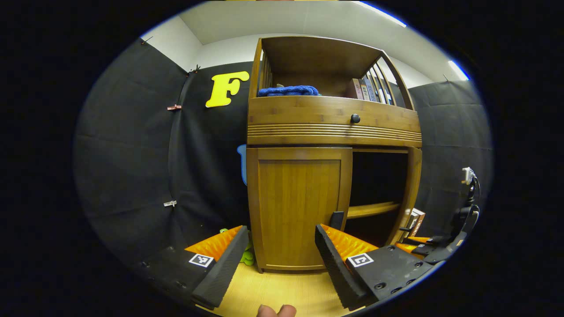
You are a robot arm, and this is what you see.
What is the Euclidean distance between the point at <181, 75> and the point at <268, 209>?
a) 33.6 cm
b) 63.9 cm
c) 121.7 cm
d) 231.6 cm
c
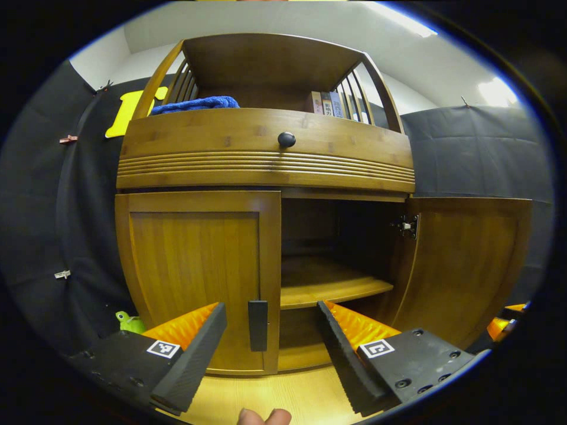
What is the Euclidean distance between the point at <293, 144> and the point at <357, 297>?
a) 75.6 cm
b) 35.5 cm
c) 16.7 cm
b
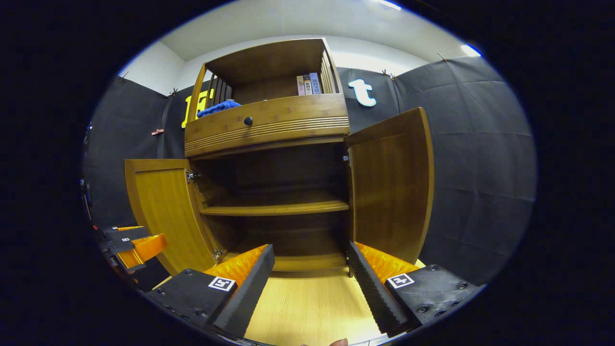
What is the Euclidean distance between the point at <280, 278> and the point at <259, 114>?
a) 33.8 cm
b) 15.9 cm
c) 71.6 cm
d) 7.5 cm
c
